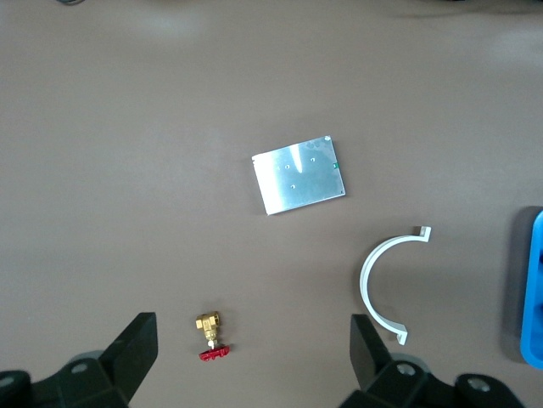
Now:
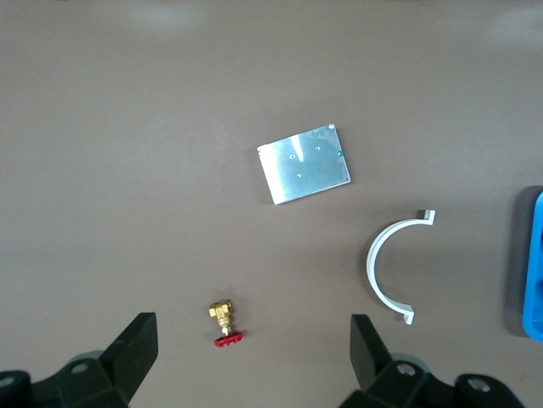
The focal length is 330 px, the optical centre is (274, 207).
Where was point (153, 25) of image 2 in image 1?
[155, 33]
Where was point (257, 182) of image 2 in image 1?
[251, 191]
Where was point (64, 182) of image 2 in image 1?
[56, 184]
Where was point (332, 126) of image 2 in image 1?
[328, 137]
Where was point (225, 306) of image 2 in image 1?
[212, 318]
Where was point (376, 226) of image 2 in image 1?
[370, 241]
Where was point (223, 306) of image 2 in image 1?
[210, 318]
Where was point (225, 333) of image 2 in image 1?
[211, 346]
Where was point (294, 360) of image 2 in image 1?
[282, 378]
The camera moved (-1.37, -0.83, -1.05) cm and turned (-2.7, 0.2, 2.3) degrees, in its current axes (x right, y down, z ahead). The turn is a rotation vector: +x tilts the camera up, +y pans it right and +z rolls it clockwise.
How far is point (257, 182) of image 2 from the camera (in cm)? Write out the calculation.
Same point in image 1: (251, 191)
Lens distortion: small
Corrected for the turn = (251, 191) rotated by (2.7, -0.2, -2.3) degrees = (249, 176)
Parallax in x = 249 − 257 = -8 px, too small to triangulate
Depth ≈ 58.0 cm
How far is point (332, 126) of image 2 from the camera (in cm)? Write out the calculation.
Same point in image 1: (328, 137)
Lens distortion: small
Corrected for the turn = (328, 137) rotated by (2.7, -0.2, -2.3) degrees = (324, 118)
Parallax in x = 324 − 332 = -8 px, too small to triangulate
Depth ≈ 52.6 cm
